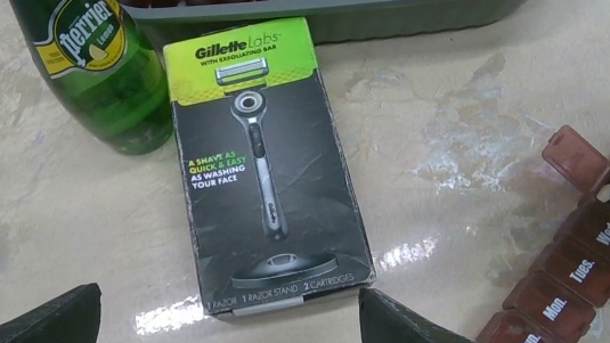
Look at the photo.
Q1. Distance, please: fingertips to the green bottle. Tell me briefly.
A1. Around 15.8cm to the green bottle.

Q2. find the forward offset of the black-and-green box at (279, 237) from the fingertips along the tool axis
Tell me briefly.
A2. Approximately 8.4cm.

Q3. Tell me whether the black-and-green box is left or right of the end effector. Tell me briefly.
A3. Right, judging by the image.

